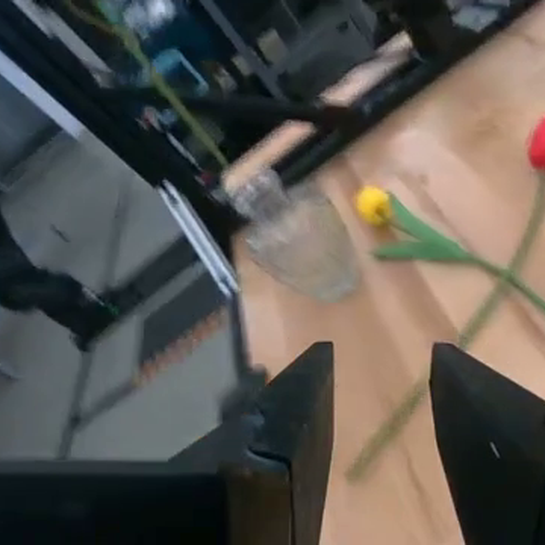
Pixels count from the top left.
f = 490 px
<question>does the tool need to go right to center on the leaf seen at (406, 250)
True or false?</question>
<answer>True</answer>
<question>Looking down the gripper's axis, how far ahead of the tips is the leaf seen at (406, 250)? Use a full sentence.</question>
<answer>Looking down the gripper's axis, the fingertips are behind the leaf seen at (406, 250) by 31.7 centimetres.</answer>
